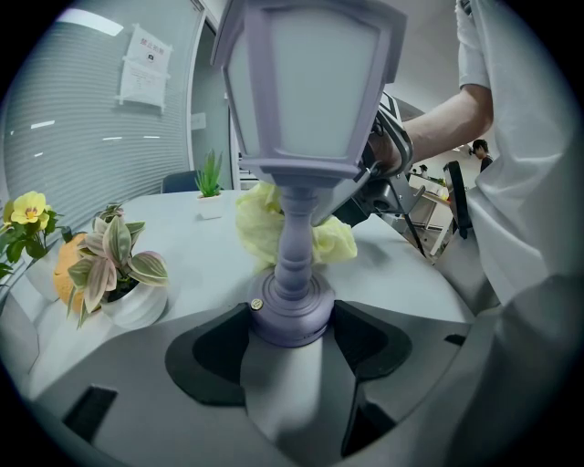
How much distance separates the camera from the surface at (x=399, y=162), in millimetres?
approximately 104 mm
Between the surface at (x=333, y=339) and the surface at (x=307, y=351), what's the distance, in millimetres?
approximately 22 mm
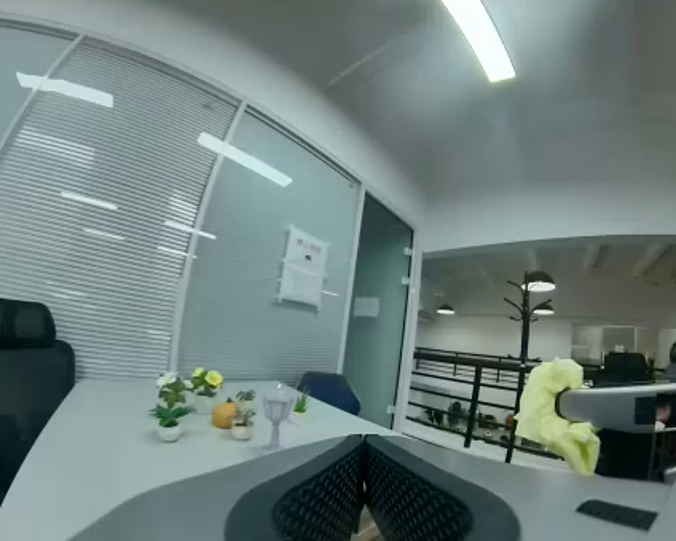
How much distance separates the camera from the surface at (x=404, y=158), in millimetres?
approximately 2669 mm
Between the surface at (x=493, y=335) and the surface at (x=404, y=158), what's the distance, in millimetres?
approximately 2850 mm
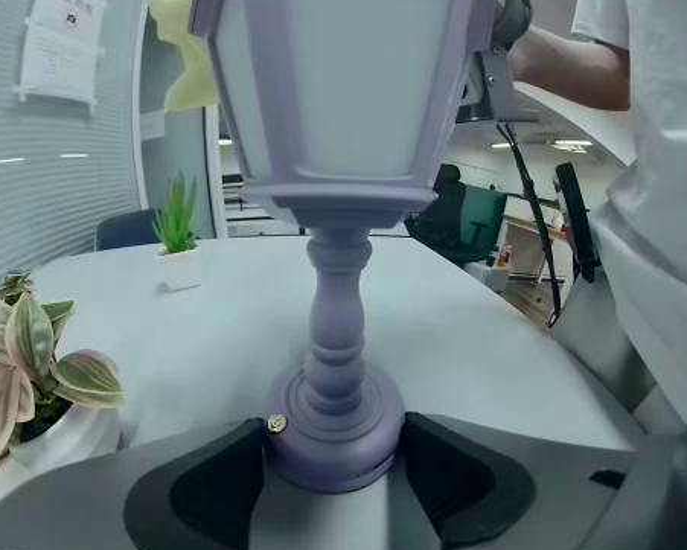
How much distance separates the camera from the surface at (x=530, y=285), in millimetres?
approximately 2500 mm
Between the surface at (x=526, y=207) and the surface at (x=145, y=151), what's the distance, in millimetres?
approximately 3466 mm
